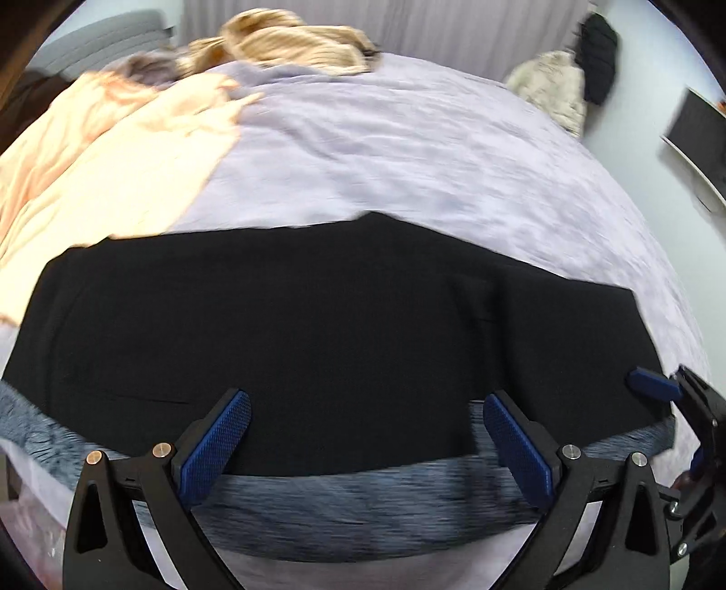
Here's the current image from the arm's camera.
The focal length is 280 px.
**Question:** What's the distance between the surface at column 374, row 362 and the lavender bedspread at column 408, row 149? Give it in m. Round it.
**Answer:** approx. 0.30 m

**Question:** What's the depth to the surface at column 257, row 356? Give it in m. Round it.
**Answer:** approx. 0.13 m

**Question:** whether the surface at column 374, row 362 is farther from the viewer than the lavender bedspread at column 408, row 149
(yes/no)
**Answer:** no

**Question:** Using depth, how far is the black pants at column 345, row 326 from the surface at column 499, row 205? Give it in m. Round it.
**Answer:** approx. 0.24 m

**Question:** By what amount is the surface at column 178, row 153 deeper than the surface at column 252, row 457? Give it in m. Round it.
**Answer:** approx. 0.17 m

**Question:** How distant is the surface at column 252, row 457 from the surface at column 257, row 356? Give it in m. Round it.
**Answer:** approx. 0.05 m

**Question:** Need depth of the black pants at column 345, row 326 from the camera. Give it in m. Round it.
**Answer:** approx. 0.15 m

